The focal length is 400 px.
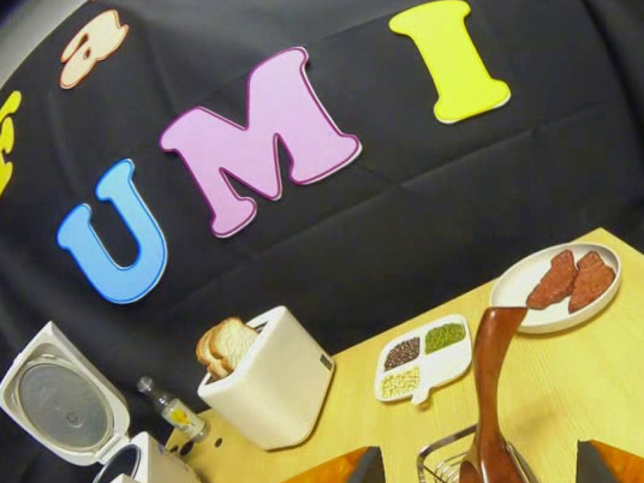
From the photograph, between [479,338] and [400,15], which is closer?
[479,338]

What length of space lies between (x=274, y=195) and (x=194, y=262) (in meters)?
0.248

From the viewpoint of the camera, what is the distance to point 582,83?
59.8cm

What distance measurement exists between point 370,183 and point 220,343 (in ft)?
1.364

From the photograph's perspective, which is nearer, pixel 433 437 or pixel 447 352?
pixel 433 437

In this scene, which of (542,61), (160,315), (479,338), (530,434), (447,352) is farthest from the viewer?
(160,315)

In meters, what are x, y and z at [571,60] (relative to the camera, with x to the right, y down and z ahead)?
(0.453, -0.447, 0.592)

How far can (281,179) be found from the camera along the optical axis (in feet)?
2.464

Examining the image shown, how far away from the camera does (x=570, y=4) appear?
21.94 inches

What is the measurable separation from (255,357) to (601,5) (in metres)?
0.982

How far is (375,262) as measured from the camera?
759 mm

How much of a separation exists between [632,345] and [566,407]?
10.8 centimetres

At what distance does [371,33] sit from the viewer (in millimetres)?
656

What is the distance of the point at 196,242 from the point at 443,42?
66.5 cm

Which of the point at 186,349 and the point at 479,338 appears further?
the point at 186,349

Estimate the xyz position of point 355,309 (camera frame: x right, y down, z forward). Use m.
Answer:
(0.066, 0.158, 0.790)

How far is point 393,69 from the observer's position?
666mm

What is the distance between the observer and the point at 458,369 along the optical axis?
1.452 ft

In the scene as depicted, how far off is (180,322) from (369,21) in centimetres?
82.2

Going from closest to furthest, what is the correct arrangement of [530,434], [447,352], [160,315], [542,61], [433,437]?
[530,434] → [433,437] → [447,352] → [542,61] → [160,315]

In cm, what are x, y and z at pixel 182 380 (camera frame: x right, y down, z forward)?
(-40.0, 37.6, 91.3)

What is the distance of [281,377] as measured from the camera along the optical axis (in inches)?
21.51

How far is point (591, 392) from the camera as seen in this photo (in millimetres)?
273
